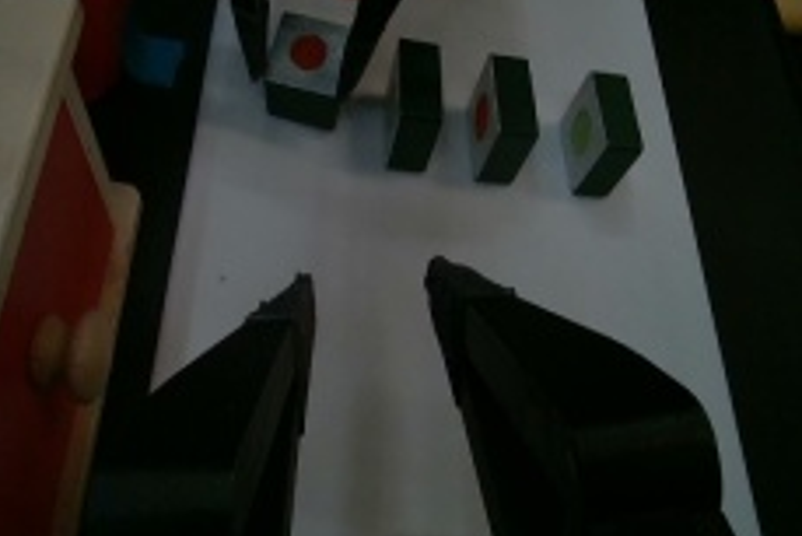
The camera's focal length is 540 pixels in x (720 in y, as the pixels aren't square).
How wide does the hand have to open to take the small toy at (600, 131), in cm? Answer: 3.7 cm
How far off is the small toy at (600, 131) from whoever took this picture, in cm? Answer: 26.0 cm
